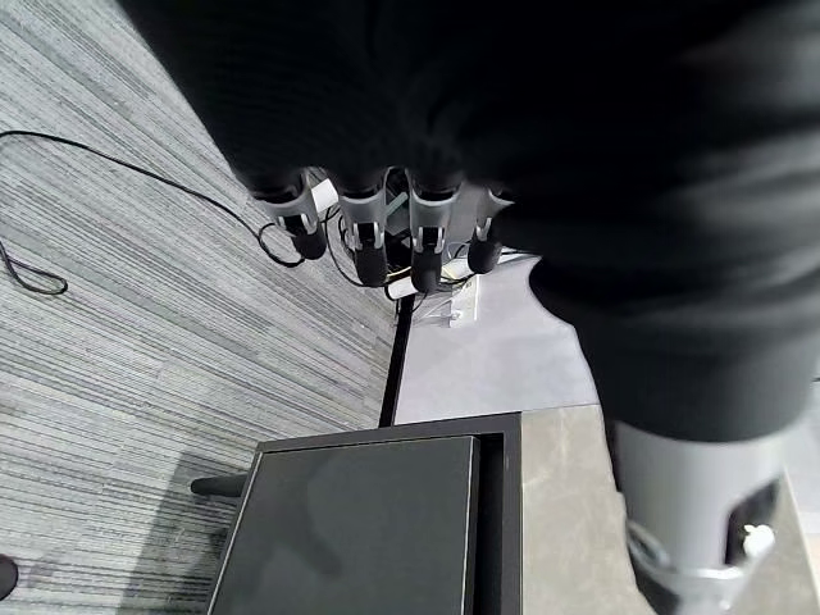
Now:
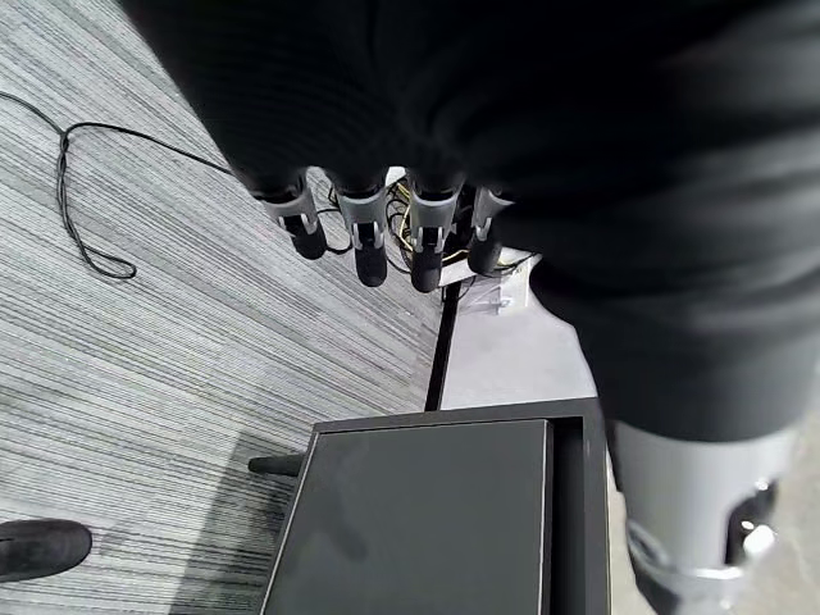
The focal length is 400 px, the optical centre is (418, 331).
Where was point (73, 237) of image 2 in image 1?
[0, 252]
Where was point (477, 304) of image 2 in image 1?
[429, 317]
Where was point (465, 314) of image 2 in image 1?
[419, 327]
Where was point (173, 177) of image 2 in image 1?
[111, 188]
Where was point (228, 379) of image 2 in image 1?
[169, 398]
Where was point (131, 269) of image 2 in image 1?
[62, 284]
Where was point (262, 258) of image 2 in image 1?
[207, 271]
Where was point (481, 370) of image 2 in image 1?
[433, 382]
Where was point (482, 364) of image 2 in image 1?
[434, 376]
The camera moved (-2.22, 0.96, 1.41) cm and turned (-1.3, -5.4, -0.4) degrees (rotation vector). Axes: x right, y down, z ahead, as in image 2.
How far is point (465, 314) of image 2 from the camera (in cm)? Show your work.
In image 1: (419, 327)
Lens distortion: small
Corrected for the turn = (419, 327) rotated by (1.3, 5.4, 0.4) degrees = (457, 318)
Disparity in x = 457 - 465 = -8 px, too small to triangulate
Depth ≈ 109.9 cm
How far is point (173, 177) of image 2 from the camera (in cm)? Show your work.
In image 1: (111, 188)
Lens distortion: small
Corrected for the turn = (111, 188) rotated by (1.3, 5.4, 0.4) degrees = (166, 185)
Disparity in y = 185 - 177 = 8 px, too small to triangulate
Depth ≈ 70.3 cm
